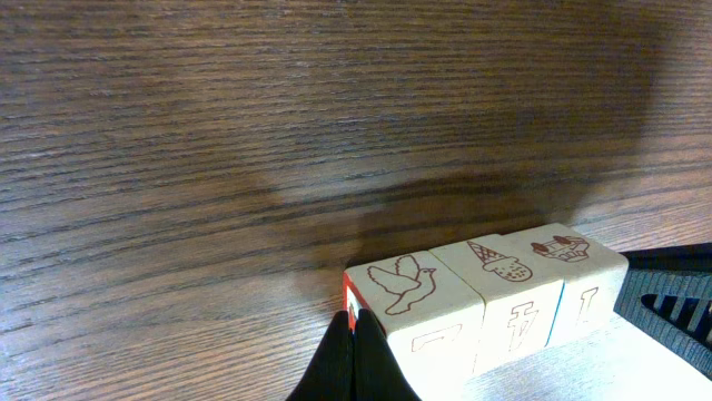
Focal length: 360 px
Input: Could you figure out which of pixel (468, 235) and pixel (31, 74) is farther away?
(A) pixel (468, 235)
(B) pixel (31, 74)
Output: (A)
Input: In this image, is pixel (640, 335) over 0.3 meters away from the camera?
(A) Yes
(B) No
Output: (B)
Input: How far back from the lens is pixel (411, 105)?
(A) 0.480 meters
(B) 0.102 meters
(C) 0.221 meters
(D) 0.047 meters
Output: (B)
